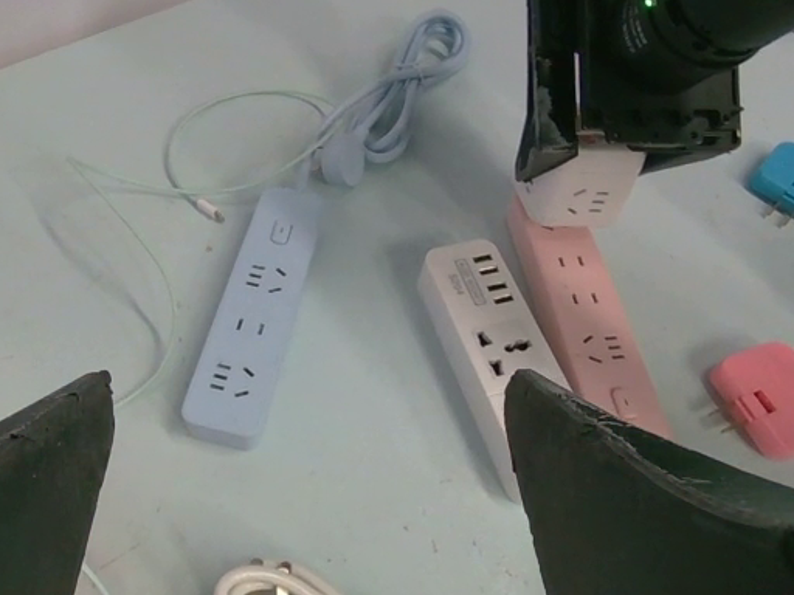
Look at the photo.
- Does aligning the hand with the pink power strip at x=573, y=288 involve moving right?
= Yes
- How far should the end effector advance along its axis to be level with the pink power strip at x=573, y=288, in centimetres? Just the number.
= 19.3
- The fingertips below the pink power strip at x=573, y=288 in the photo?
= Yes
